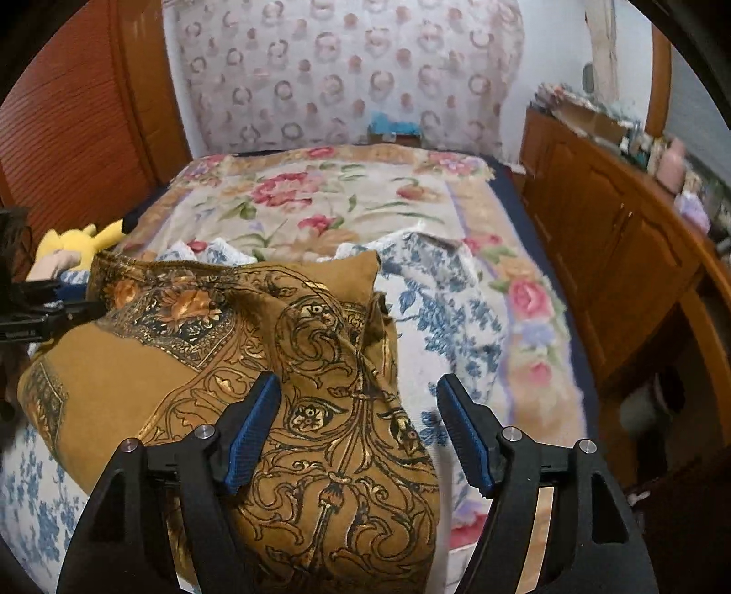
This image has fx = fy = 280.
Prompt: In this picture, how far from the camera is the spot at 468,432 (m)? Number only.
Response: 0.075

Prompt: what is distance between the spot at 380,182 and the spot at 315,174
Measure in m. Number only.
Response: 0.257

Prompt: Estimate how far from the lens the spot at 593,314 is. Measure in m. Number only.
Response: 0.871

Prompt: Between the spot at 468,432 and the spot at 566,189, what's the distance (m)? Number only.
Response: 1.518

